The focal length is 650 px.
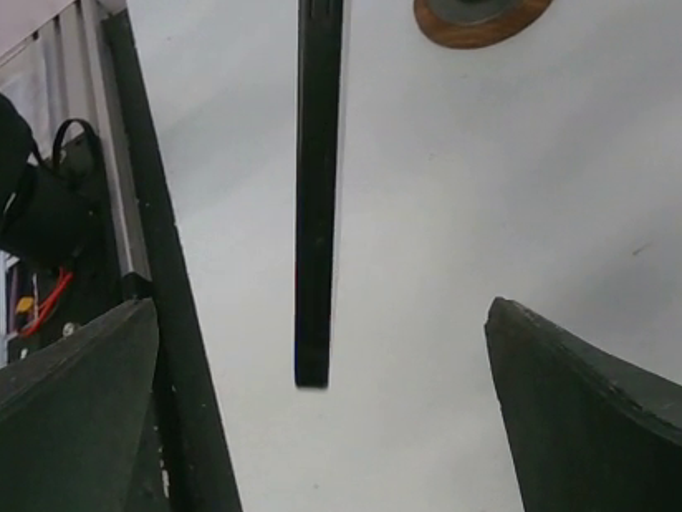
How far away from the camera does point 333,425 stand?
33.7 cm

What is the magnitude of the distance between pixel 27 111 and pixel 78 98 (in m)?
0.073

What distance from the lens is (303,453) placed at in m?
0.339

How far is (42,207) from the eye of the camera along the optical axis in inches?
16.92

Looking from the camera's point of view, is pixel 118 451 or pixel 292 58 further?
pixel 292 58

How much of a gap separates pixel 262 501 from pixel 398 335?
0.365ft

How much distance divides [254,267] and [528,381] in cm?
29.8

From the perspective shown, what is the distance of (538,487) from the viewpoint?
0.120 meters

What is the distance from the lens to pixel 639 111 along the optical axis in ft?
1.099

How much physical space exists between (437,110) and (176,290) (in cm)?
20.6

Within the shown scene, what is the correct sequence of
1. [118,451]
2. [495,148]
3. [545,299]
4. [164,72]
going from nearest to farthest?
[118,451] < [545,299] < [495,148] < [164,72]

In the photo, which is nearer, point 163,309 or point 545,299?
point 545,299

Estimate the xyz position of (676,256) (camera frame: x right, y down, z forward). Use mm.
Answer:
(153, 0, 297)

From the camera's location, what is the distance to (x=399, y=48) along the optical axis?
1.412ft

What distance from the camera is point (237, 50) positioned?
0.510 meters

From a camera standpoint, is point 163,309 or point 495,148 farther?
point 163,309

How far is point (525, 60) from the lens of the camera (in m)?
0.381

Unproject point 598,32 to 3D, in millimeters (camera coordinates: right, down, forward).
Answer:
(147, -127, 367)

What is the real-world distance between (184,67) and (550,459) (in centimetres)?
49.2

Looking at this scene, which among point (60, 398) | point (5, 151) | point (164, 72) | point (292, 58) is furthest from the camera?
point (164, 72)

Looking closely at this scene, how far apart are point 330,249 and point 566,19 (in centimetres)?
31.7

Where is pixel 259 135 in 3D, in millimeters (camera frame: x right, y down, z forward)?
(-58, -86, 458)

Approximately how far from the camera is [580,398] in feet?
0.326
